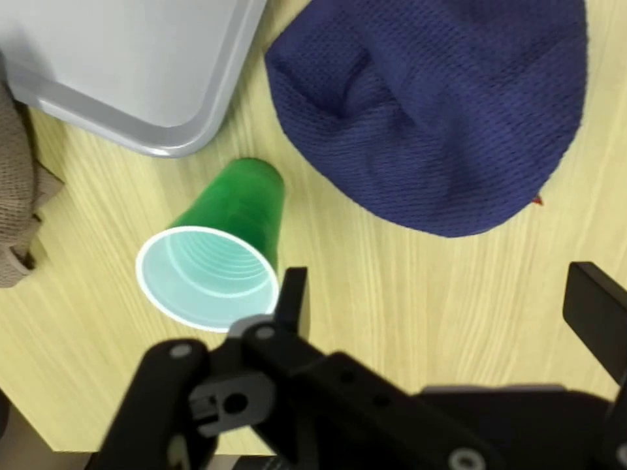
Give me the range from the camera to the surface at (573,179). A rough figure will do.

Roughly 36 centimeters.

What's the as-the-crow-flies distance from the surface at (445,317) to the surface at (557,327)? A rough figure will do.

About 11 centimeters.

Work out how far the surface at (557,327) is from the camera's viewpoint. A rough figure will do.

46 centimeters or so.

